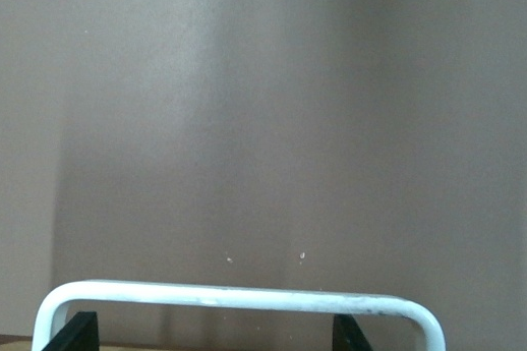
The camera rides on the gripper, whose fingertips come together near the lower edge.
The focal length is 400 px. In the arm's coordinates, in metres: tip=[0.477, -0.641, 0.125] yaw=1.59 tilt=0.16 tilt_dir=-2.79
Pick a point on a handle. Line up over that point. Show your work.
Handle: at (238, 296)
Going straight down, the gripper lands at: (237, 278)
Gap right in the image ≈ 0.010 m
Gap up in the image ≈ 0.018 m (as if seen from straight overhead; perspective puts the point's pixel below the landing spot)
Image right, in the arm's axes = (cos(yaw), sin(yaw)) = (cos(1.59), sin(1.59)) = (-0.019, 1.000)
Image up, in the arm's axes = (-sin(yaw), cos(yaw)) = (-1.000, -0.019)
Move = gap right × image right + gap up × image up = 0.010 × (-0.019, 1.000) + 0.018 × (-1.000, -0.019) = (-0.018, 0.010) m
Target = tip + move = (0.477, -0.641) + (-0.018, 0.010) = (0.459, -0.631) m
Distance to move = √((-0.018)² + 0.010²) = 0.021 m
Lined up to begin with (within 0.02 m)? 0.021 ≥ 0.02, so no
